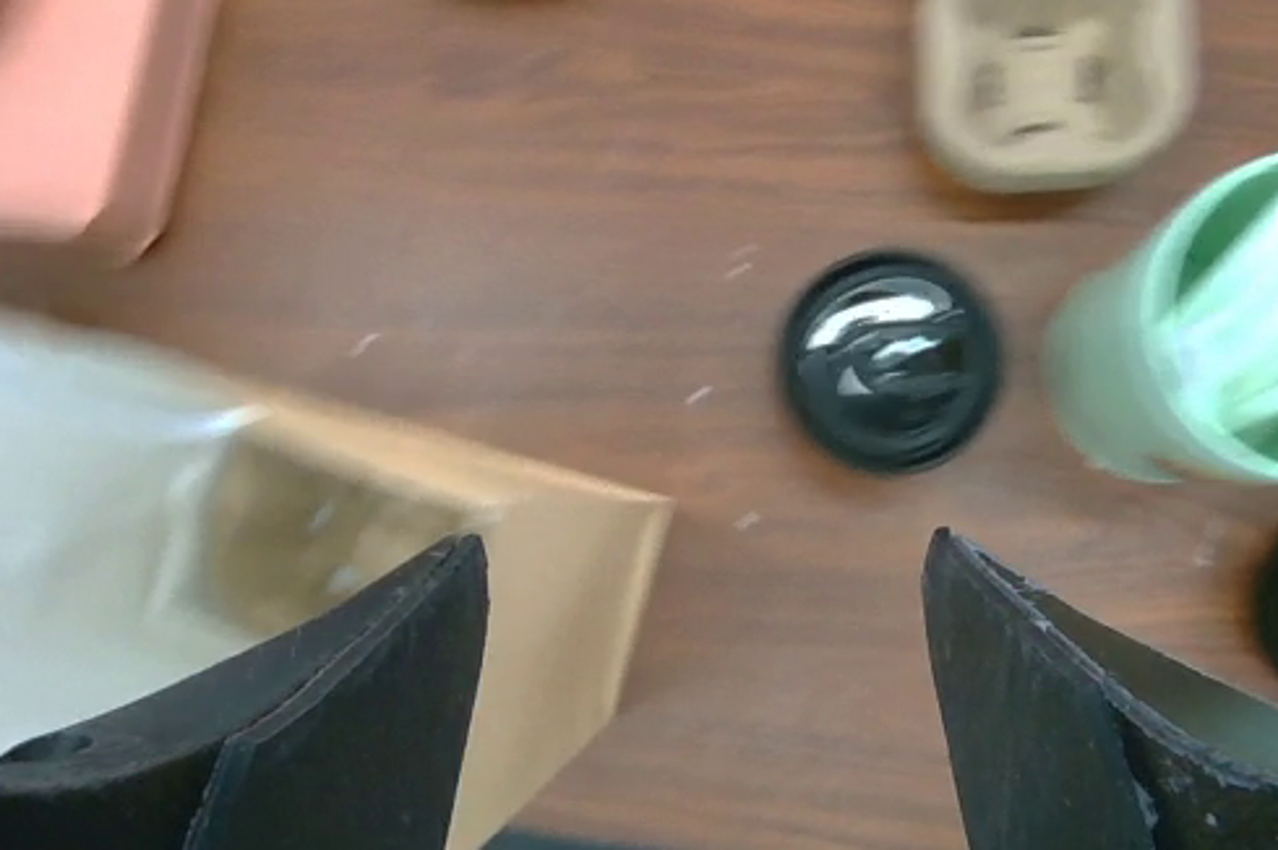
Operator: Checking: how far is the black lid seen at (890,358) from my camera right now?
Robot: 0.390 meters
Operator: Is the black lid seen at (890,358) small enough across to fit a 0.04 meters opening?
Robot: no
